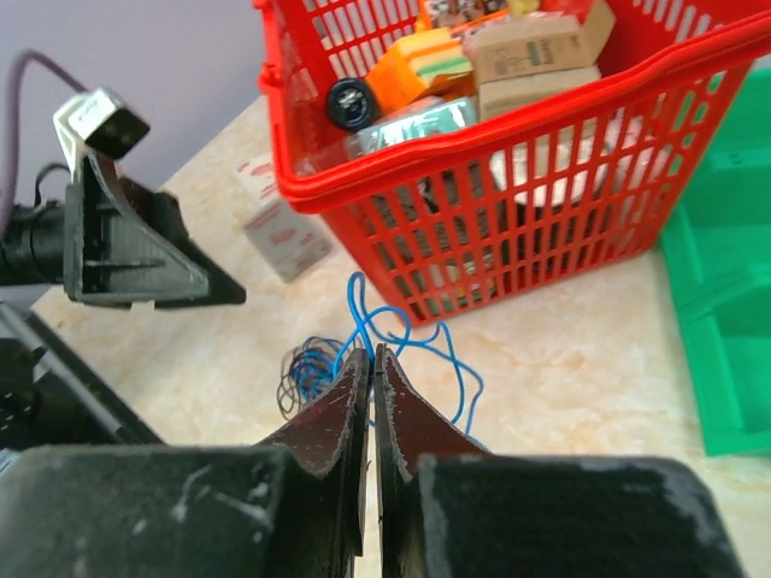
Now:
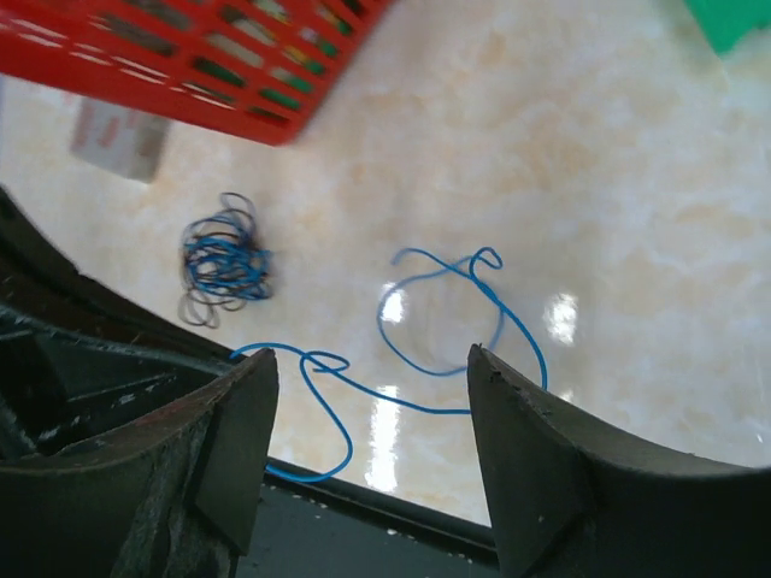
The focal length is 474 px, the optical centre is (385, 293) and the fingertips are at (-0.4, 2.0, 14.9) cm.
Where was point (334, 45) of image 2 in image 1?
[481, 295]
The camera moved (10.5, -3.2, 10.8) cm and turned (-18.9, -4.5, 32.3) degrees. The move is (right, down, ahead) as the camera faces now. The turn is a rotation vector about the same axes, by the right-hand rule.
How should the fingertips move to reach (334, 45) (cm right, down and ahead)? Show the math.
Same point in image 1: (481, 295)
Lens distortion: small
Without the rotation = (481, 295) rotated by (18.9, 4.5, -32.3) degrees = (466, 71)
Disparity in x = 466 - 334 = 132 px
Pixels from centre = 466 - 385 = 81 px
Depth = (focal length · move right - pixels from centre · move ahead) / disparity = (474 · 10.5 - 81 · 10.8) / 132 = (4977 - 874.8) / 132 = 4102.2 / 132 = 31.1 cm
Right of the camera = (x - centre x) · depth / focal length = (334 - 385) · 31.1 / 474 = -3.3 cm
Down from the camera = (y - centre y) · depth / focal length = (45 - 293) · 31.1 / 474 = -16.3 cm
Offset = (right, down, depth) - fingertips = (-3.3, -16.3, 31.1) - (-0.4, 2.0, 14.9) = (-2.9, -18.3, 16.2) cm
Between the fingers? no
